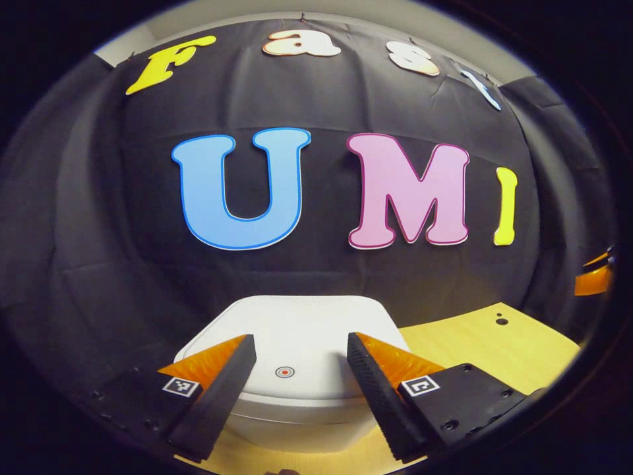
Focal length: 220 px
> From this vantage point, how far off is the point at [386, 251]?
It's about 20 inches away.
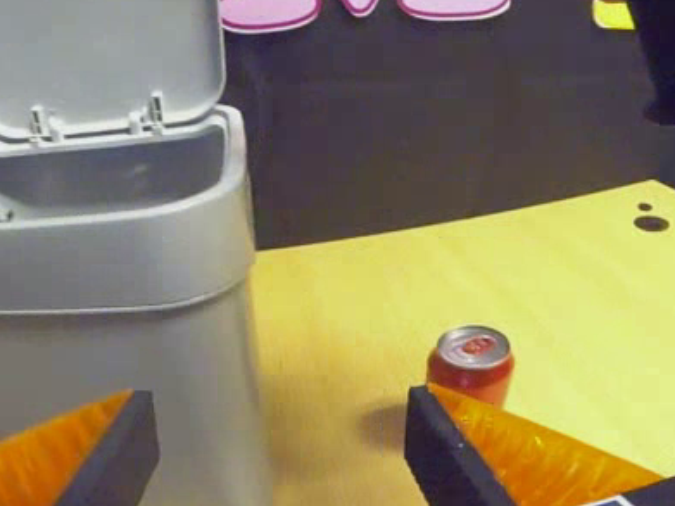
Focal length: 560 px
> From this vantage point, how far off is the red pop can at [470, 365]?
It's about 15 inches away.
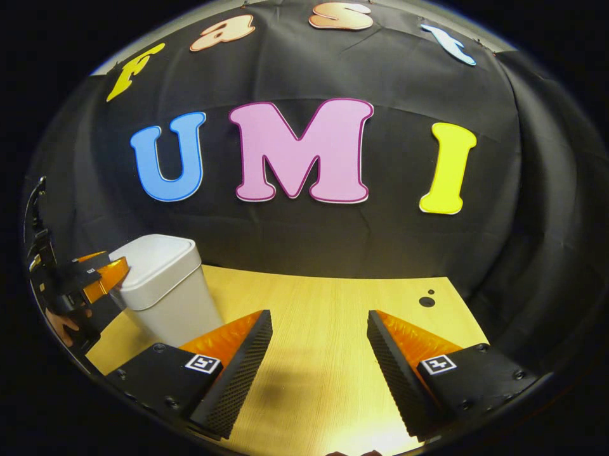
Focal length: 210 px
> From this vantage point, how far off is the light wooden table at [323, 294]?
It's about 22 inches away.
